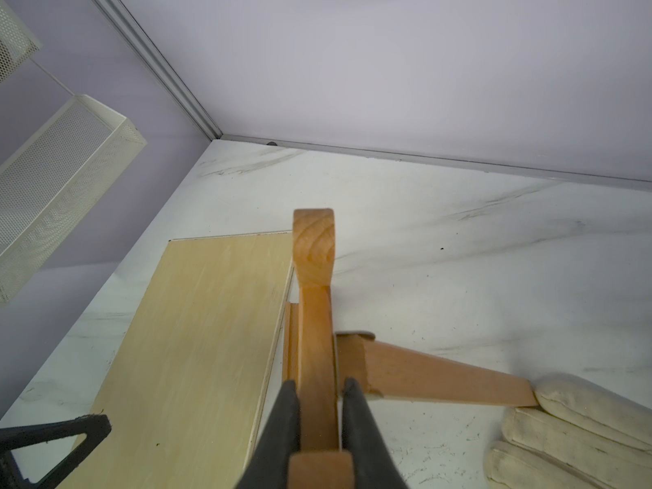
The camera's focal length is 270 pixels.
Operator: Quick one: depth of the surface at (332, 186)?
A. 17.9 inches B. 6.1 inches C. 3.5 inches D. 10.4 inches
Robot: A
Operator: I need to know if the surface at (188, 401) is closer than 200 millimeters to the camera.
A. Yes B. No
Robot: B
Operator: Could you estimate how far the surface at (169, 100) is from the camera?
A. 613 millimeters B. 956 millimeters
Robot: A
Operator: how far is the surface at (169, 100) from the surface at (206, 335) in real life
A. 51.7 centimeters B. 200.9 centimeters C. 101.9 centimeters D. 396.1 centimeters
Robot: A
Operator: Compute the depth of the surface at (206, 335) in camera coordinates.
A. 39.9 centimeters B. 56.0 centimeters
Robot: A
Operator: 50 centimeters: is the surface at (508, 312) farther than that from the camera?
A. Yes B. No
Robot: B
